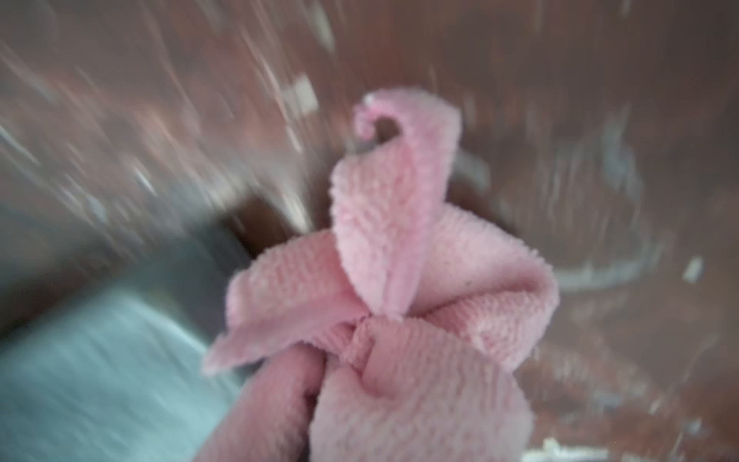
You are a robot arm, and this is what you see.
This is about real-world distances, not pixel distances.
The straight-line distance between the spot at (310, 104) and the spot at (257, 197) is 3.1 cm.
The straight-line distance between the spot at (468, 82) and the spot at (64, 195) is 13.0 cm.
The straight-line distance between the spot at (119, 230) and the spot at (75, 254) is 2.6 cm.
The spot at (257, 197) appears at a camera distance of 8.1 cm.
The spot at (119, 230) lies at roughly 9.1 cm from the camera.
